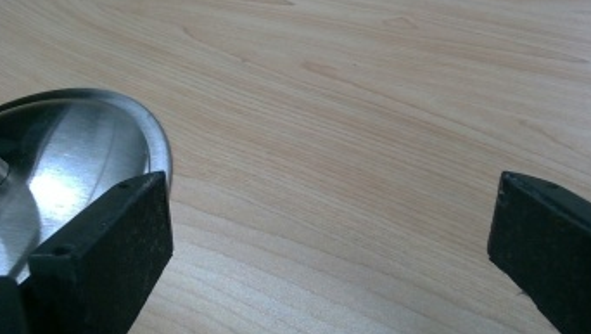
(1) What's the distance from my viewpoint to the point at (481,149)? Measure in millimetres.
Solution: 171 millimetres
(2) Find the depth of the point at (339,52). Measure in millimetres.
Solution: 219 millimetres
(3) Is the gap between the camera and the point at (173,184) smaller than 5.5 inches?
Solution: no
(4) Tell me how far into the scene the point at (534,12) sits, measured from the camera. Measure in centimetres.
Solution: 22.4 centimetres
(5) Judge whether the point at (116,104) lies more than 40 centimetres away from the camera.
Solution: no
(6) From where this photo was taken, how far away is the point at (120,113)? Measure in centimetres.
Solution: 20.1 centimetres
